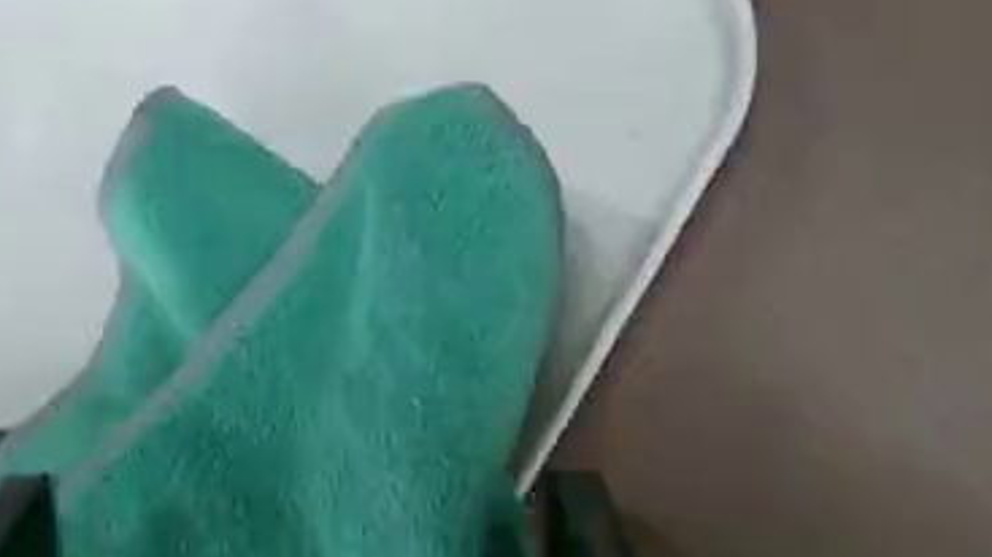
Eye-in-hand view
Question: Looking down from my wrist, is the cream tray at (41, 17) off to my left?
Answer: Yes

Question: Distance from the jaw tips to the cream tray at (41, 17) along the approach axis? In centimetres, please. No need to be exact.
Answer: About 13 centimetres

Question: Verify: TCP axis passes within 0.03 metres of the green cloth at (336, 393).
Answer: Yes

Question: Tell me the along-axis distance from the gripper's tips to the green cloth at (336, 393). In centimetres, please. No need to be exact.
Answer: About 1 centimetre

